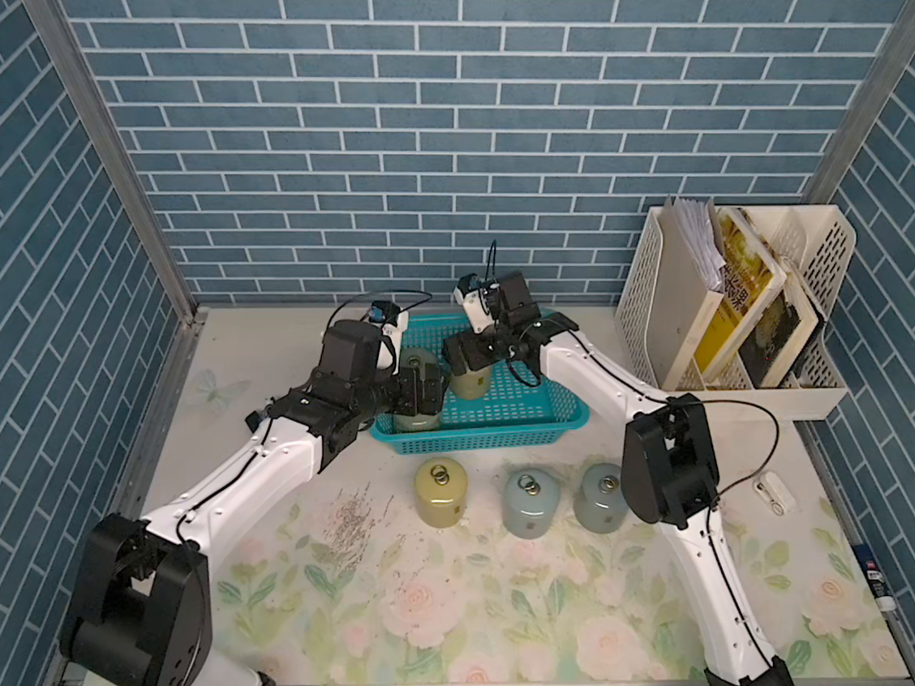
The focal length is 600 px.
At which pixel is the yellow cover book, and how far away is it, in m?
(753, 274), 0.942 m
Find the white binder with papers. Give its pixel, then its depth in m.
(690, 255), 0.887 m
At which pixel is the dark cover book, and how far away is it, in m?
(769, 349), 1.023 m
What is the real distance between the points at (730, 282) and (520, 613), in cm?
62.9
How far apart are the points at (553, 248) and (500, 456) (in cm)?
42.6
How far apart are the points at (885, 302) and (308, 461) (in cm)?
88.9
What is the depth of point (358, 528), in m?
0.929
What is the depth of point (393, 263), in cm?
119.9
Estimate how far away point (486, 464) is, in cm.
100.2
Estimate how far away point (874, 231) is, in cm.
94.3
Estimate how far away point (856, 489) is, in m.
0.983
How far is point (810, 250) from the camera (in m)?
1.093
